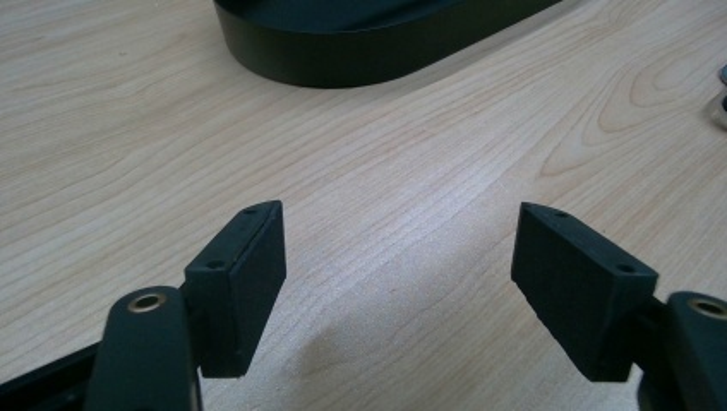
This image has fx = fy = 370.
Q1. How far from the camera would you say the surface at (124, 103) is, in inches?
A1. ~8 in

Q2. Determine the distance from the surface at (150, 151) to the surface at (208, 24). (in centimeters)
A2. ~12 cm

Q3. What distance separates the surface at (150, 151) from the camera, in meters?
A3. ~0.18 m

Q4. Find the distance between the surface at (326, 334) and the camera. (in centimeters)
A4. ~12 cm

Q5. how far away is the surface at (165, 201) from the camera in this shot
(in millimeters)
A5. ~156 mm

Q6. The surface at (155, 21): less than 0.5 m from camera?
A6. Yes

